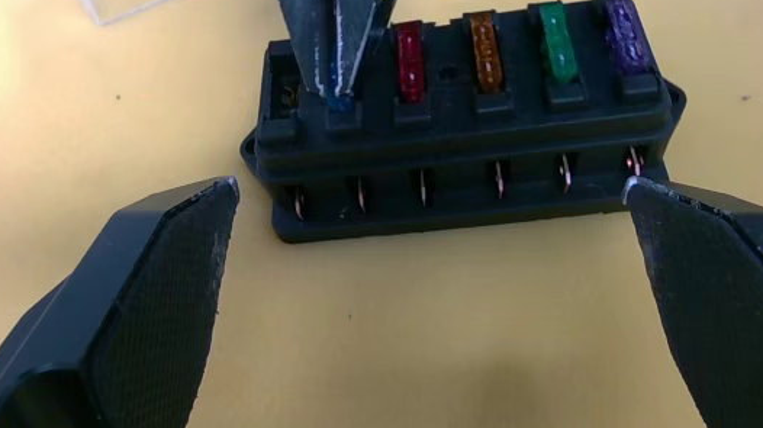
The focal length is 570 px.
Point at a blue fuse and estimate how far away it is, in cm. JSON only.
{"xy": [627, 39], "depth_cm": 13.1}
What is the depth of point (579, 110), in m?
0.126
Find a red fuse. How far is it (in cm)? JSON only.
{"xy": [411, 61], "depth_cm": 12.9}
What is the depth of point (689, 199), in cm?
8.2
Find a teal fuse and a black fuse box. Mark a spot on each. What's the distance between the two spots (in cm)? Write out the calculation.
Teal fuse: at (556, 44), depth ≈ 13.1 cm
Black fuse box: at (469, 155), depth ≈ 12.9 cm
Gap in the image plane ≈ 3.3 cm
Depth gap = 13.1 - 12.9 = 0.2 cm
Straight-line distance = √(gap in the image plane² + depth gap²) = √(3.3² + 0.2²) = 3.3 cm
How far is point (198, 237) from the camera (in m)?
0.083
